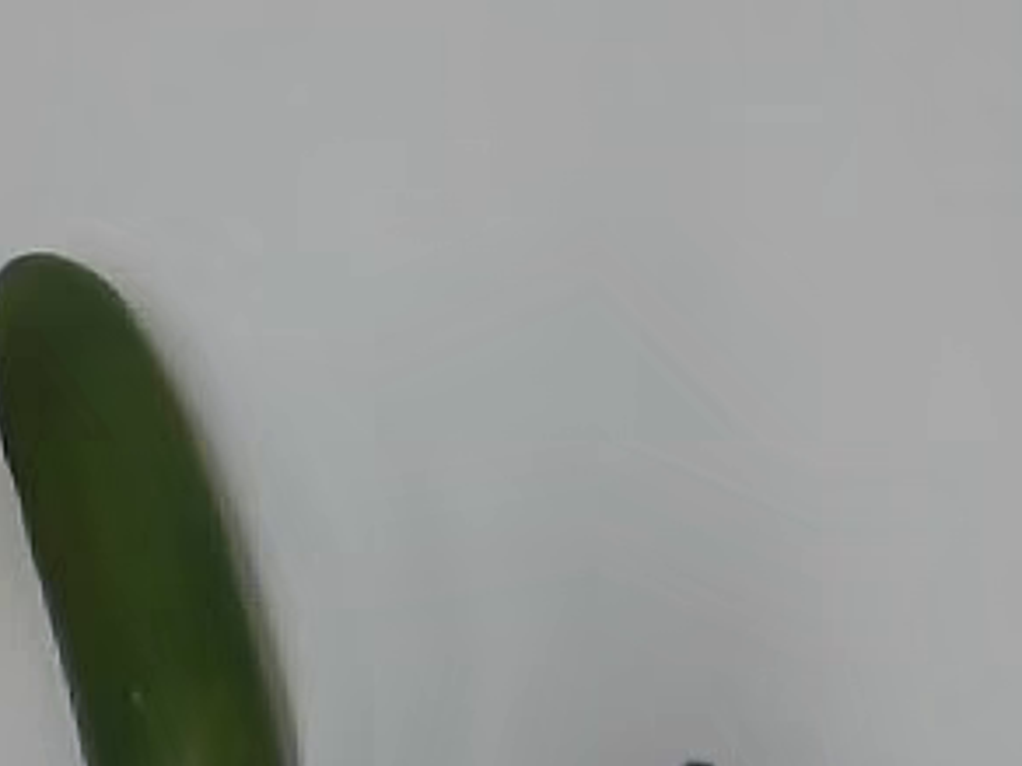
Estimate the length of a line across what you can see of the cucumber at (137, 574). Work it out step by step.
True size ≈ 4.2 cm
Opposite edges: (47, 600), (232, 548)
Size in the image = √((232 - 47)² + (600 - 548)²) = 192 px
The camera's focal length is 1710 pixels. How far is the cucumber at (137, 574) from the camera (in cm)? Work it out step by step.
Distance from the camera = focal length · true size / size in the image = 1710 · 4.2 / 192 = 37.4 cm
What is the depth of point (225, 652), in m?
0.36
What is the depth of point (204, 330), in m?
0.46
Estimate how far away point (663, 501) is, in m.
0.42
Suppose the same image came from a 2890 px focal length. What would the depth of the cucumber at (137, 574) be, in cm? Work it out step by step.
Distance from the camera = focal length · true size / size in the image = 2890 · 4.2 / 192 = 63.2 cm
